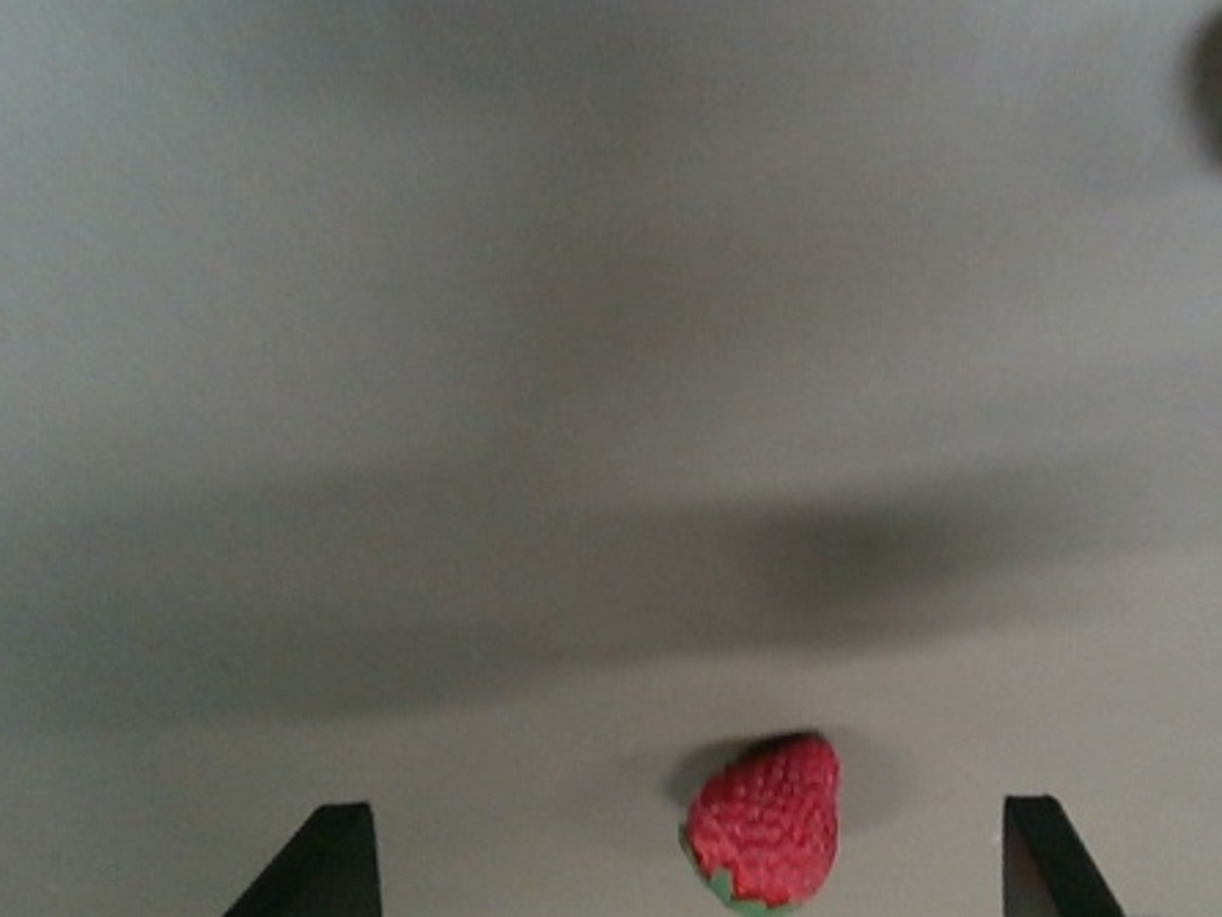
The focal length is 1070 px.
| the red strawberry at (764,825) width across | 3.5 centimeters |
